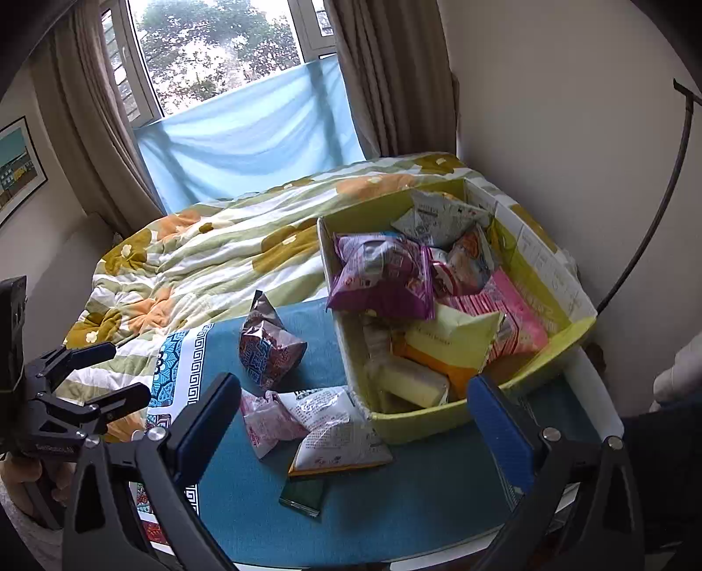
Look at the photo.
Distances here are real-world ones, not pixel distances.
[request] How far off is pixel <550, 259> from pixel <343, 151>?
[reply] 146.6 centimetres.
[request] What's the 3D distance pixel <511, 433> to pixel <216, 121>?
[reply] 166.8 centimetres.
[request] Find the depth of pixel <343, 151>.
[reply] 142.7 centimetres.
